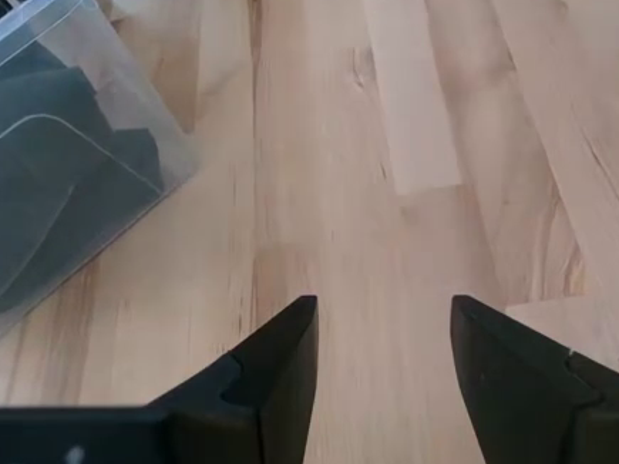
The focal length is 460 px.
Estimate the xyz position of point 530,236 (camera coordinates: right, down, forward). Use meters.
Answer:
(0.123, 0.003, 0.247)

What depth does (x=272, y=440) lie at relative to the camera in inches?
2.56

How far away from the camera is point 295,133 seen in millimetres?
324

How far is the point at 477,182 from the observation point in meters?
0.270

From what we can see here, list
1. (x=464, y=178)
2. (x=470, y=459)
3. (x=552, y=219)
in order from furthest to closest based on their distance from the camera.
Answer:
(x=464, y=178), (x=552, y=219), (x=470, y=459)

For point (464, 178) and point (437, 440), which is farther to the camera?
point (464, 178)

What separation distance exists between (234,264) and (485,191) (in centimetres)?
15.9

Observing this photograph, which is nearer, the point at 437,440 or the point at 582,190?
the point at 437,440

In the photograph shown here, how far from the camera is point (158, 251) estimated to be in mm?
310

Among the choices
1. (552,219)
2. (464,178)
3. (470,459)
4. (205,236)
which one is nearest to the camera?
(470,459)

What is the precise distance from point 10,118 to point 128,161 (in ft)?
0.234

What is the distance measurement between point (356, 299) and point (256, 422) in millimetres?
204

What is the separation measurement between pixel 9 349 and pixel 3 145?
0.146 meters

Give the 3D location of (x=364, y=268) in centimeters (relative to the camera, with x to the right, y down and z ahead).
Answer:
(3.3, 2.1, 26.6)

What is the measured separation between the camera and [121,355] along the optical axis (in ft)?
0.932

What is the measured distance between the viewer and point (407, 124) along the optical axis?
0.302m

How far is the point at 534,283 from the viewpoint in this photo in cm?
23.5

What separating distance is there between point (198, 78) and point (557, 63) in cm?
26.3

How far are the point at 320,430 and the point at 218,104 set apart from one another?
0.243 m

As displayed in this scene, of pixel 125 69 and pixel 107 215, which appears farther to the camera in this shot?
pixel 107 215

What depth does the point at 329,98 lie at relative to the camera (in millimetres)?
330

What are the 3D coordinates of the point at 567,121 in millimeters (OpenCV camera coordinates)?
(158, -68, 272)

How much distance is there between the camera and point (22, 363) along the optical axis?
301 mm
